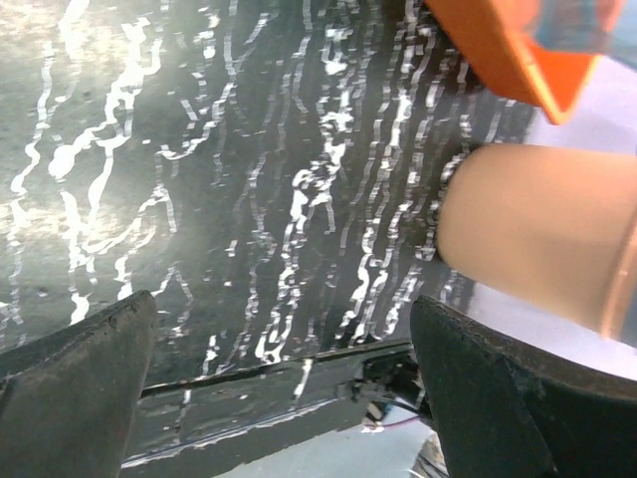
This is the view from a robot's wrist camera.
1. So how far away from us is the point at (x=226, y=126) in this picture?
About 34.5 cm.
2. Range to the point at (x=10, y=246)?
About 25.6 cm.
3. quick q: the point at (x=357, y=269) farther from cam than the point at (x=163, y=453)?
Yes.
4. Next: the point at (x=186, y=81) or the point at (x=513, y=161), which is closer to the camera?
The point at (x=186, y=81).
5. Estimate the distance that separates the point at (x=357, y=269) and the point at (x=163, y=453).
About 29.6 cm.
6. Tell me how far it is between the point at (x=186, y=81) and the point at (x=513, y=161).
About 45.8 cm.
